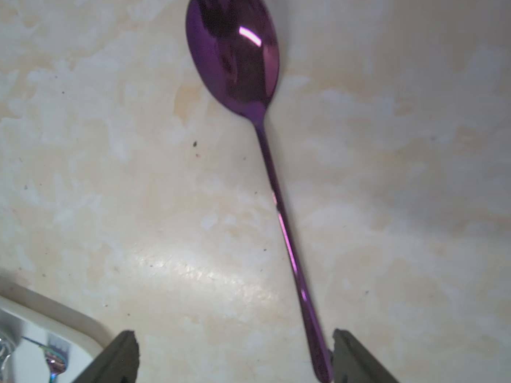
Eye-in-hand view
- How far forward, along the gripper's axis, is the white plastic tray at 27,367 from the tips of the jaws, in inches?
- 3.1 inches
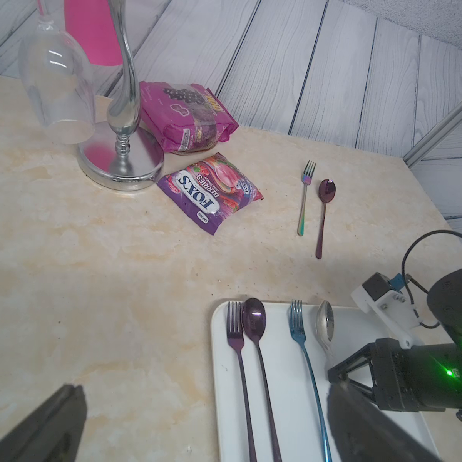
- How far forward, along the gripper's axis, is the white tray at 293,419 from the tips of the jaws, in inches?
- 4.9 inches
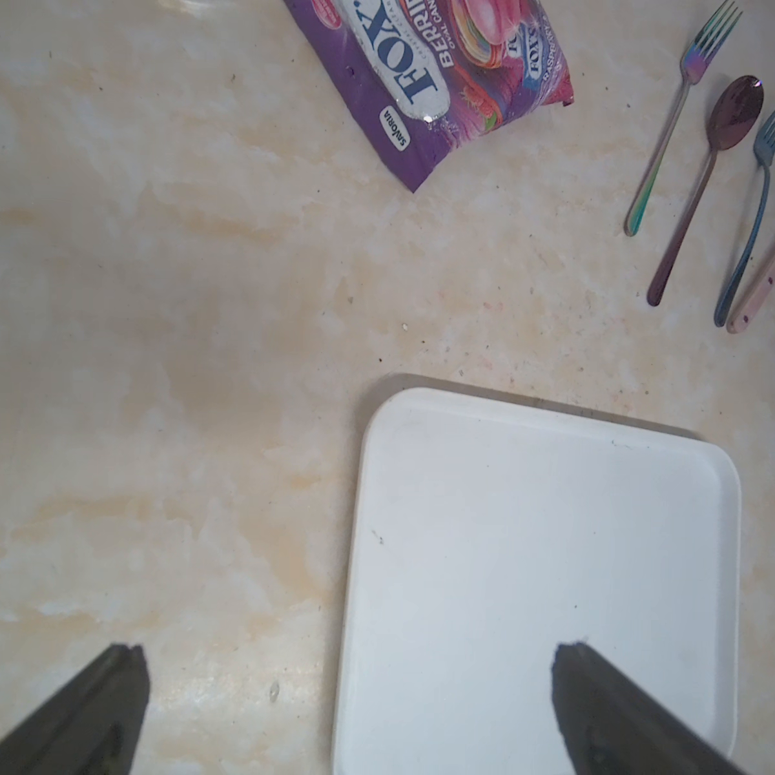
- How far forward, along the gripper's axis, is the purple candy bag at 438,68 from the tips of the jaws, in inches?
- 9.0 inches
